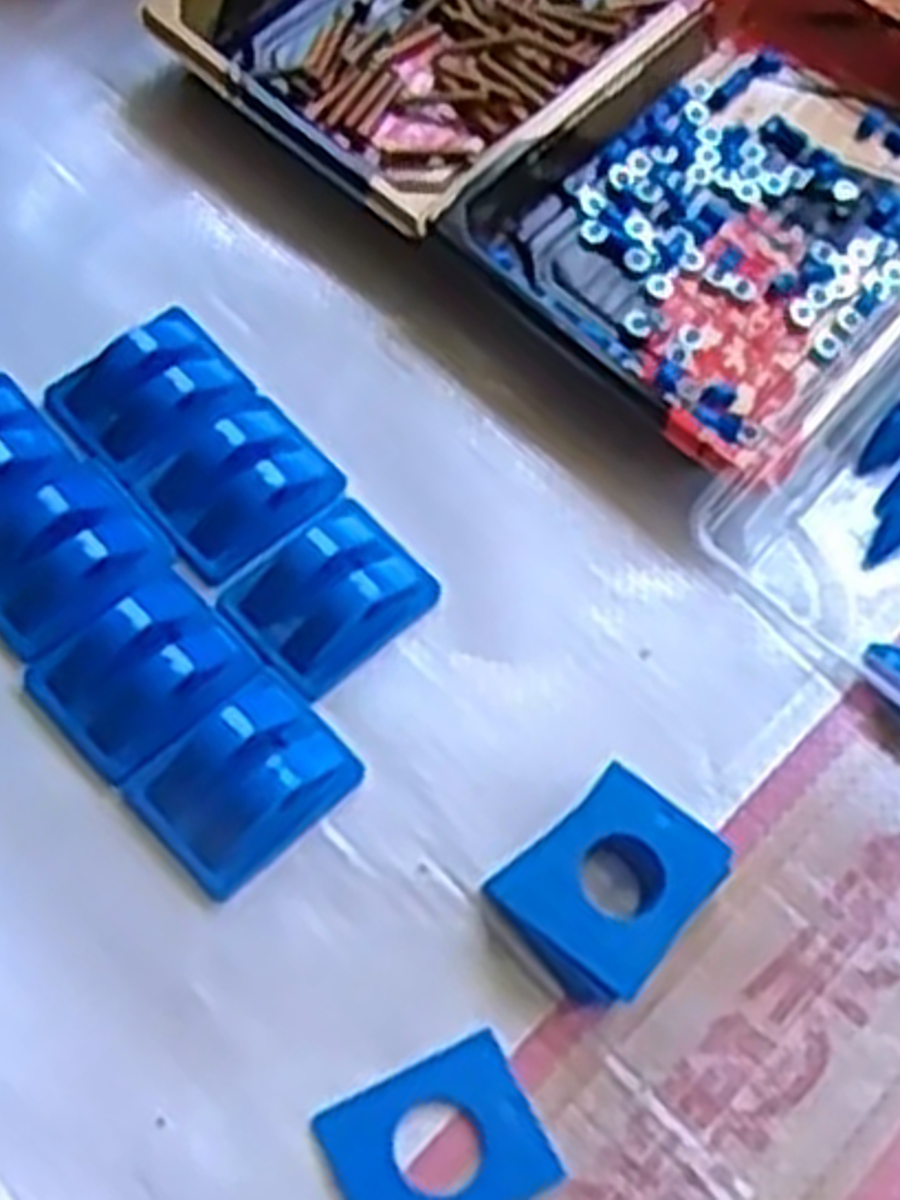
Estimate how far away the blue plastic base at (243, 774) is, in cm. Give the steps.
Endpoints: (167, 850), (319, 718)
Physical span ≈ 4.4 cm
Span in pixels = √((319 − 167)² + (850 − 718)²) = 201 px
Focal length ≈ 1740 px
Depth = focal length × physical span ÷ span in pixels = 1740 × 4.4 ÷ 201 = 38.1 cm
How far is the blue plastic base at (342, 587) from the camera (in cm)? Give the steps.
Endpoints: (259, 653), (398, 542)
Physical span ≈ 4.1 cm
Span in pixels = √((398 − 259)² + (653 − 542)²) = 178 px
Depth = focal length × physical span ÷ span in pixels = 1740 × 4.1 ÷ 178 = 40.1 cm
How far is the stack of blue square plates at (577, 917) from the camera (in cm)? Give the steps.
Endpoints: (539, 962), (691, 815)
Physical span ≈ 4.5 cm
Span in pixels = √((691 − 539)² + (962 − 815)²) = 211 px
Depth = focal length × physical span ÷ span in pixels = 1740 × 4.5 ÷ 211 = 37.1 cm
